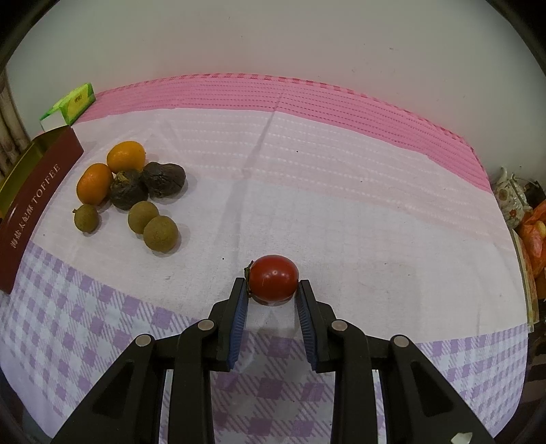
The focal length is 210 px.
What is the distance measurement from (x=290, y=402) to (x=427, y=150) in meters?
0.365

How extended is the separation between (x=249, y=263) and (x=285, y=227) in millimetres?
39

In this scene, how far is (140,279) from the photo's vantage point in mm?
123

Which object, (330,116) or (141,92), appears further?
(141,92)

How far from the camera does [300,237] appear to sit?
0.151 meters

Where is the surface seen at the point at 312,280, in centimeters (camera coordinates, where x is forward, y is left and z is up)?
(13.5, -2.7, -3.2)

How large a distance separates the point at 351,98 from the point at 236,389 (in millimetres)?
412

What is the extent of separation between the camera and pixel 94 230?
13.7 cm

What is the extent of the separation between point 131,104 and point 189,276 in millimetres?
359

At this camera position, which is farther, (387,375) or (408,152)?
(408,152)

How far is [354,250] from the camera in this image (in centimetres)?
14.9

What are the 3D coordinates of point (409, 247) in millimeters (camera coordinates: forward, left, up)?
(154, -119, -13)

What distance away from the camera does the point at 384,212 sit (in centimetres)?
17.2

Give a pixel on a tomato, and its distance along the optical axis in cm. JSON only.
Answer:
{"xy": [273, 278], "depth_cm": 11.0}

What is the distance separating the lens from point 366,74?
0.927 ft

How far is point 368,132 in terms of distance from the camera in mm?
245

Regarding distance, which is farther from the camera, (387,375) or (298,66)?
(298,66)

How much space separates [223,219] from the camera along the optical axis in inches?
6.05
